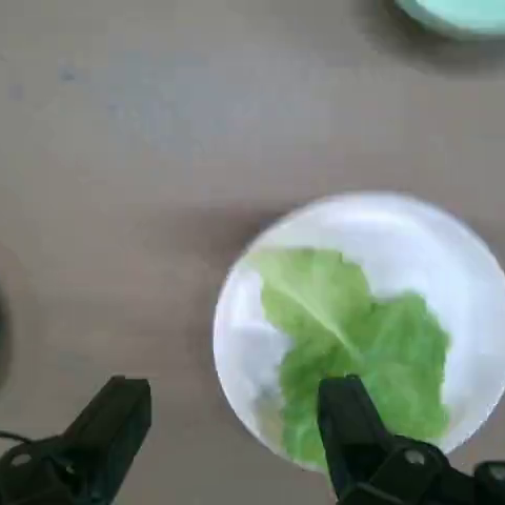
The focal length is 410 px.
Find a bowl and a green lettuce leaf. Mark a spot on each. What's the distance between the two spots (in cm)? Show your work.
Bowl: pixel (455, 18), depth ≈ 19.5 cm
Green lettuce leaf: pixel (345, 331), depth ≈ 24.7 cm
Difference in the image plane ≈ 16.7 cm
Depth difference = 24.7 - 19.5 = 5.2 cm
Straight-line distance = √(difference in the image plane² + depth difference²) = √(16.7² + 5.2²) = 17.5 cm
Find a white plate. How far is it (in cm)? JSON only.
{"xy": [408, 244], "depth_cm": 24.8}
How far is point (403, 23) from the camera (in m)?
0.228
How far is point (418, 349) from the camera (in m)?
0.257
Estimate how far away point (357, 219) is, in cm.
24.2
